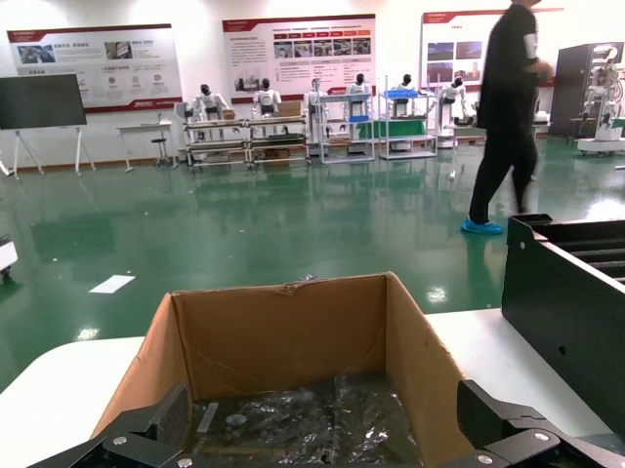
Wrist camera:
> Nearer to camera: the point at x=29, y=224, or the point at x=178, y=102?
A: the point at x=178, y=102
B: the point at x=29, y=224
B: the point at x=29, y=224
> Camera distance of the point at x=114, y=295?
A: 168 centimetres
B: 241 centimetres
B: 241 centimetres
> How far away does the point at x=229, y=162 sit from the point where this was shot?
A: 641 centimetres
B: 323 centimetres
A: 641 centimetres
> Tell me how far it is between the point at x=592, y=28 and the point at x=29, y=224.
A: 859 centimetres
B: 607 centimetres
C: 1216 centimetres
A: 859 centimetres
